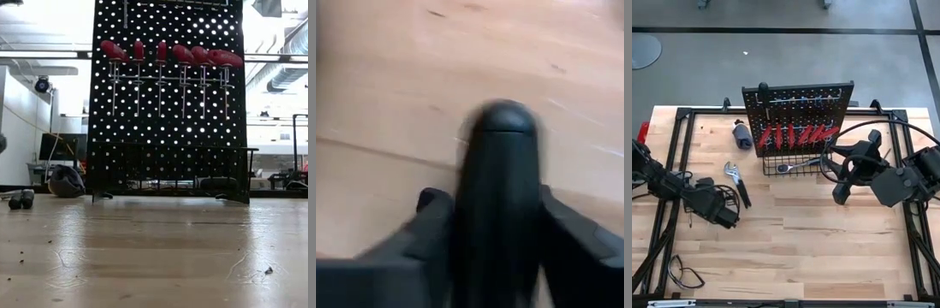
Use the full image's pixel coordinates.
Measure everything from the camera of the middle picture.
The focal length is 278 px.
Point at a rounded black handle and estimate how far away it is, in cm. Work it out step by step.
Location: (496, 197)
Opposite edges: (456, 202), (540, 208)
Span in pixels = √((540 − 456)² + (208 − 202)²) = 84 px
True span ≈ 2.6 cm
Depth = focal length × true span ÷ span in pixels = 278 × 2.6 ÷ 84 = 8.6 cm
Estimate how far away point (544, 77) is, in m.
0.11
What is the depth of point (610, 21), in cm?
10.7
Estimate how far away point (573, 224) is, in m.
0.07
